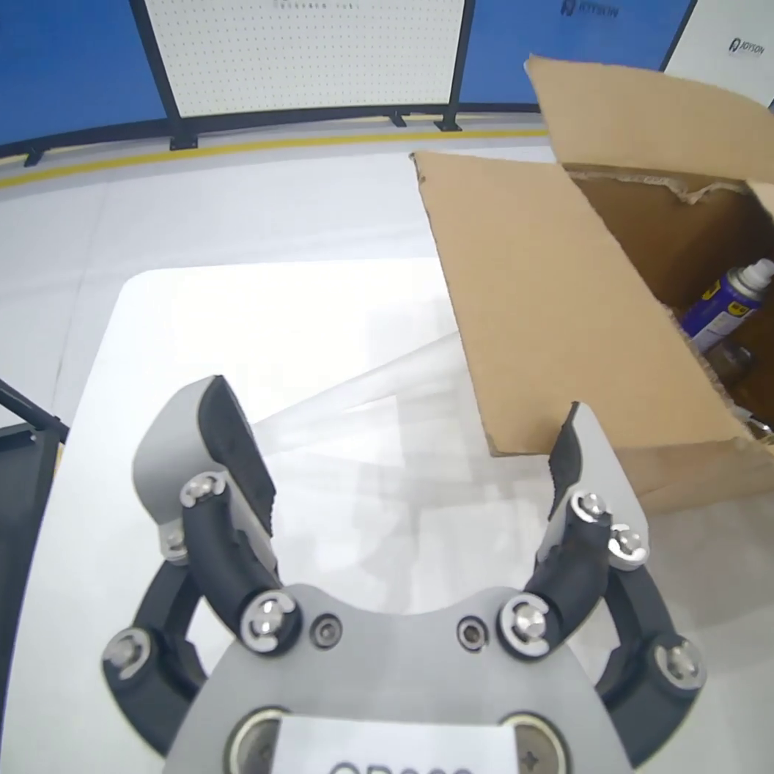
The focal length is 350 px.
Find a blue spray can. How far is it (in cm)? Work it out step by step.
Position in the image: (726, 303)
Opposite edges: (715, 284), (747, 319)
Apparent size = √((747 - 715)² + (319 - 284)²) = 47 px
True size ≈ 4.3 cm
Distance from the camera = focal length · true size / apparent size = 350 · 4.3 / 47 = 32.0 cm
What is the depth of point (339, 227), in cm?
144.5
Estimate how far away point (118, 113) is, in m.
1.547
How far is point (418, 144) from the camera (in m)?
1.849
